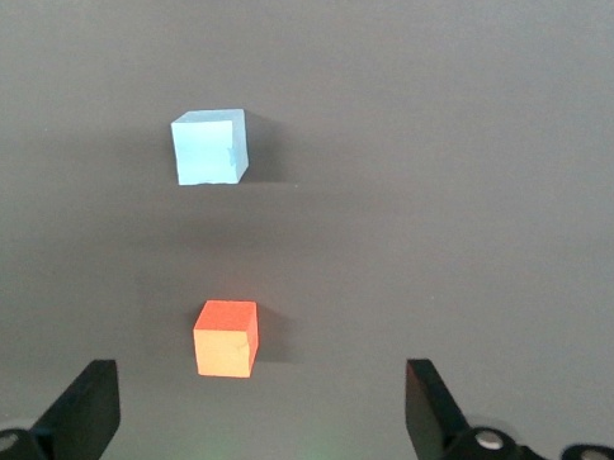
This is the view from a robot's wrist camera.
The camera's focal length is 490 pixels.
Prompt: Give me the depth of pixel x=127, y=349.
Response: 62.9 cm

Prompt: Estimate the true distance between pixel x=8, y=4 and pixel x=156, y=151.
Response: 20.6 cm

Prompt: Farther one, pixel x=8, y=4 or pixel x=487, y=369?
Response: Pixel x=487, y=369

